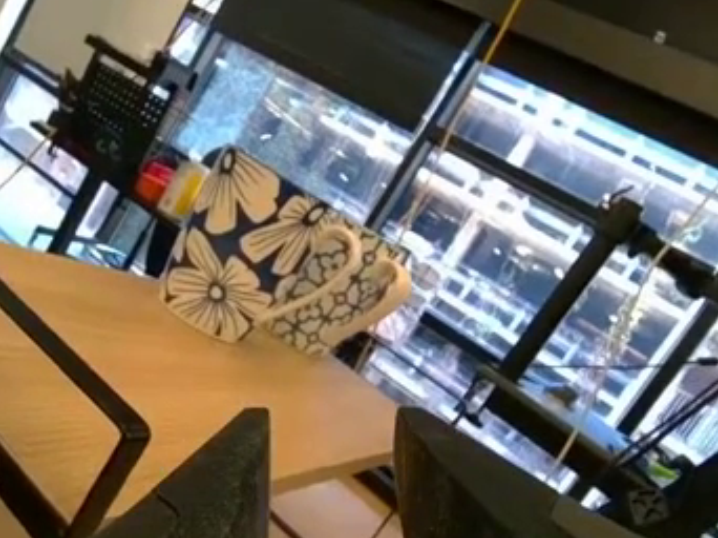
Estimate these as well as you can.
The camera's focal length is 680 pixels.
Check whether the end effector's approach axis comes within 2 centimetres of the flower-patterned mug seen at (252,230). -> No
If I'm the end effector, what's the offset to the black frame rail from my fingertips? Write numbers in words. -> Seven centimetres to the left, six centimetres down, six centimetres forward
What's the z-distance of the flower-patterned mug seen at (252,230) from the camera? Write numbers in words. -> Forty centimetres
